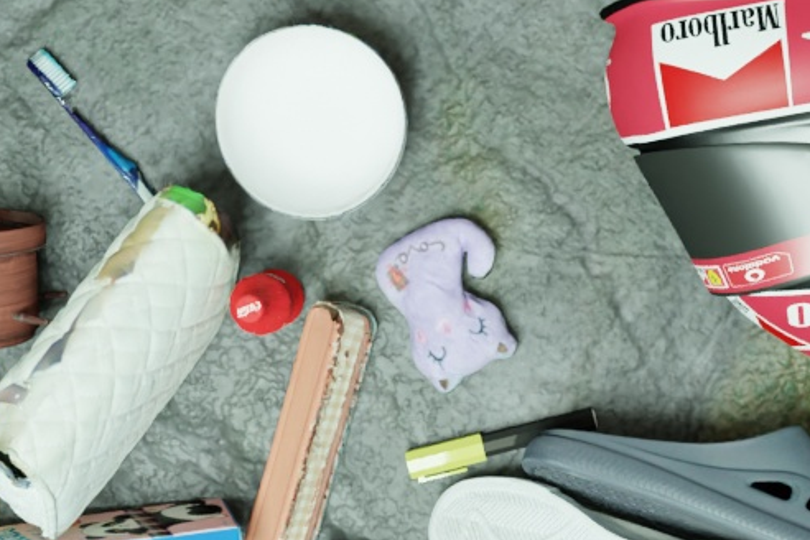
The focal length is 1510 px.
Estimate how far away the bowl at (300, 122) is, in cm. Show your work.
Edge pixels: (311, 24), (311, 219)
True size across the view ≈ 11.8 cm
Size in the image = 219 − 24 = 195 px
Distance = focal length × true size / size in the image = 1510 × 11.8 / 195 = 91.4 cm
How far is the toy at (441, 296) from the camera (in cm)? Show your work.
Edge pixels: (419, 228), (483, 367)
True size across the view ≈ 9.6 cm
Size in the image = √((483 − 419)² + (367 − 228)²) = 153 px
Distance = focal length × true size / size in the image = 1510 × 9.6 / 153 = 94.7 cm
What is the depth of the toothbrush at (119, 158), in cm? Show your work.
Edge pixels: (27, 58), (233, 250)
True size across the view ≈ 17.5 cm
Size in the image = √((233 − 27)² + (250 − 58)²) = 282 px
Distance = focal length × true size / size in the image = 1510 × 17.5 / 282 = 93.7 cm
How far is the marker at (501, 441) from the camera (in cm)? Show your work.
Edge pixels: (407, 469), (598, 421)
True size across the view ≈ 12.6 cm
Size in the image = √((598 − 407)² + (469 − 421)²) = 197 px
Distance = focal length × true size / size in the image = 1510 × 12.6 / 197 = 96.6 cm
